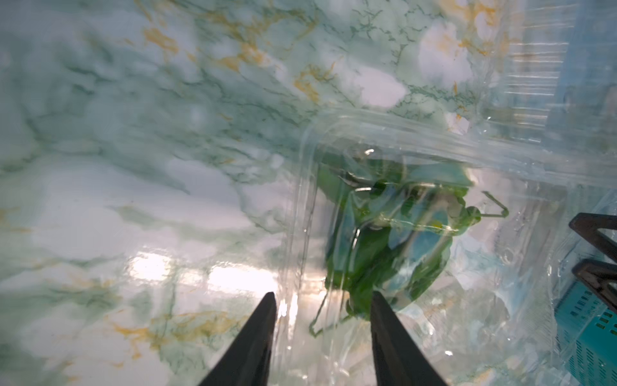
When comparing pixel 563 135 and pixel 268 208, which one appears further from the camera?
pixel 563 135

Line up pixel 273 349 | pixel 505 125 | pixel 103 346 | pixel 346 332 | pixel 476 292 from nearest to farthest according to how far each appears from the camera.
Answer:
pixel 103 346
pixel 273 349
pixel 346 332
pixel 505 125
pixel 476 292

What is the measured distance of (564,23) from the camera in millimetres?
215

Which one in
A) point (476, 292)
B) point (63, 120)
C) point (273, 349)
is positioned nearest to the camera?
point (63, 120)

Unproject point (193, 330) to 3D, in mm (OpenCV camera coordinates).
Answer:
(-77, 86, 133)

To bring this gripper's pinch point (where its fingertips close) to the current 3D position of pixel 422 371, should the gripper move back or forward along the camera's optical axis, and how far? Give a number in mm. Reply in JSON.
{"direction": "back", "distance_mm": 37}

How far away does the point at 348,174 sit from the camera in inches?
5.78

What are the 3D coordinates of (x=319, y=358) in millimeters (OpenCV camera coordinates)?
(1, 135, 176)

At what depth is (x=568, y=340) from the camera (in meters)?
0.354

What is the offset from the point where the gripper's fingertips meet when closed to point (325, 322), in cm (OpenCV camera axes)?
(0.6, 5.2, 7.3)

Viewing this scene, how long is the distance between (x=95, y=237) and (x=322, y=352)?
0.552 ft

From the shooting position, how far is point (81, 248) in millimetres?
104

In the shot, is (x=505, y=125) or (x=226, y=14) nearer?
(x=226, y=14)

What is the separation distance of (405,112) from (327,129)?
0.209 feet

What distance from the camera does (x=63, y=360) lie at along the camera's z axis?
0.364 ft

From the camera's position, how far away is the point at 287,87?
0.409 feet

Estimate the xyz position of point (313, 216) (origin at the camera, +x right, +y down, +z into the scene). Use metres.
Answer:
(-0.003, 0.022, 0.146)

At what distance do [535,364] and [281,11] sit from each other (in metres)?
0.607

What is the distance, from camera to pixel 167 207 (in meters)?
0.114

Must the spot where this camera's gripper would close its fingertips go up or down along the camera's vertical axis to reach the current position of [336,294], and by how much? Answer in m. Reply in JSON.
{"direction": "down", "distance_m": 0.029}

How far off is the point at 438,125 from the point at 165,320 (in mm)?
226

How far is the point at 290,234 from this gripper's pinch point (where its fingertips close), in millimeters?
55

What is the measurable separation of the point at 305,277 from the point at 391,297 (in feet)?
0.210

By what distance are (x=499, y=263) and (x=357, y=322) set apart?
199 millimetres

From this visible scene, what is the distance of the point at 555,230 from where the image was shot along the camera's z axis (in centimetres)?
30.2

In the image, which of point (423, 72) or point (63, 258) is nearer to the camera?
point (63, 258)

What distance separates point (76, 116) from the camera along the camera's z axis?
0.309ft
